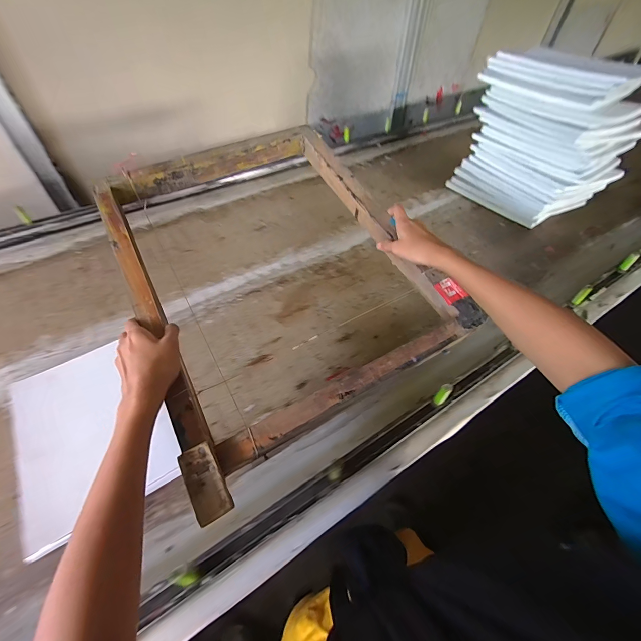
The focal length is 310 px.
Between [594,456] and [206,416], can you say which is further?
[206,416]

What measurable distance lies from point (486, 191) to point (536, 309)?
2.289 feet

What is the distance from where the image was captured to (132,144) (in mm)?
1088

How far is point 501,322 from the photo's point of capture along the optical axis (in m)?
0.360

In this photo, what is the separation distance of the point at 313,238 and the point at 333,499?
0.582 metres

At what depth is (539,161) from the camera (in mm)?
756

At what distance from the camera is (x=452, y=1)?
4.120 ft

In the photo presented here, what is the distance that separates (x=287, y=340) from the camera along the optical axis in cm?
58.4

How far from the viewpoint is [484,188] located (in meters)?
0.884

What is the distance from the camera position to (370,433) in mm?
479

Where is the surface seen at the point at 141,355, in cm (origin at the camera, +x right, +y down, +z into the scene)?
(-19.4, 3.8, 34.0)

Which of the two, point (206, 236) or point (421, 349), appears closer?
point (421, 349)

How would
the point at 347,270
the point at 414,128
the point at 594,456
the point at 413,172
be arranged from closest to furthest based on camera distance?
the point at 594,456 < the point at 347,270 < the point at 413,172 < the point at 414,128

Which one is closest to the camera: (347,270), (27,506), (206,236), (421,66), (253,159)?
(27,506)

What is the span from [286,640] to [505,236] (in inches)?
35.83

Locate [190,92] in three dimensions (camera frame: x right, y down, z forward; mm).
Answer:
(-449, -791, 1088)

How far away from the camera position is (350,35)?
3.839 feet

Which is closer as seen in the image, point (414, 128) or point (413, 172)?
point (413, 172)

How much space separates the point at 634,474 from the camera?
227 mm

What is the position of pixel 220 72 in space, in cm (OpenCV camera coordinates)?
(-34.7, -85.8, 108.4)

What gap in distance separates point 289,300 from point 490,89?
72.4 centimetres

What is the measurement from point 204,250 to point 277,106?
31.63 inches

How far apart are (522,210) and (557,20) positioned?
65.05 inches
